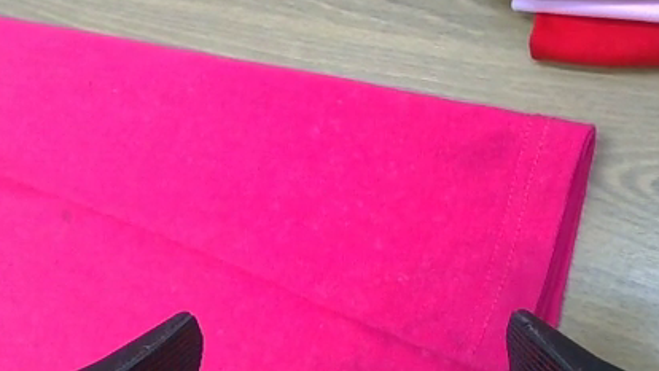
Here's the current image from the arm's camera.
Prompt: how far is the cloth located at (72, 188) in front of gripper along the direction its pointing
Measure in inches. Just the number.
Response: 6

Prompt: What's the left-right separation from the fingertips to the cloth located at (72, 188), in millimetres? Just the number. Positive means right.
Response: -153

